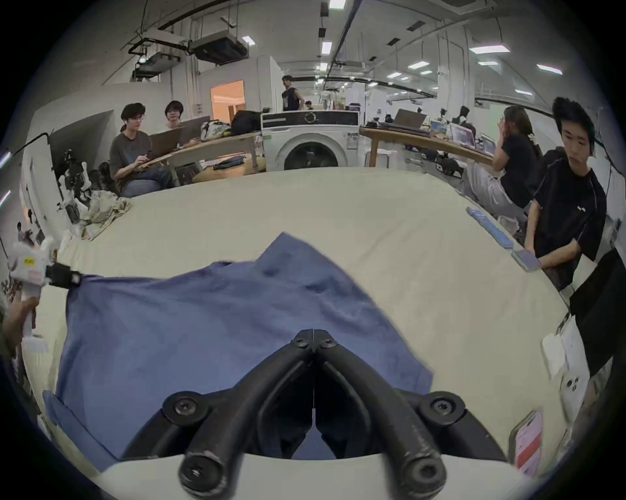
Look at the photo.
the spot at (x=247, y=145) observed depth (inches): 40.7
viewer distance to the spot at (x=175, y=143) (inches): 40.3
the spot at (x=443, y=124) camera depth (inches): 40.3
